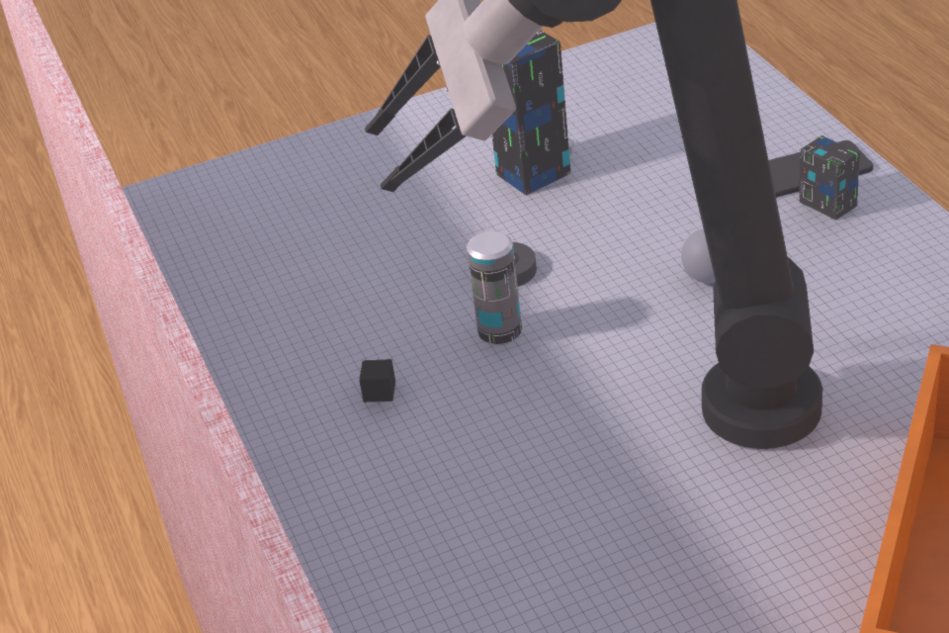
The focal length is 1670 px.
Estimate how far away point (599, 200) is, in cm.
218.4
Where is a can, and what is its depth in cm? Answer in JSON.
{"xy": [494, 287], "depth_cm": 191.5}
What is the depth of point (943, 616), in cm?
158.8
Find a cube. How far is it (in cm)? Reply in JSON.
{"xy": [377, 380], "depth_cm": 189.6}
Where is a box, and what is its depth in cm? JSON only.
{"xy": [535, 120], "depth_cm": 215.2}
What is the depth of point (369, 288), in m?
2.087
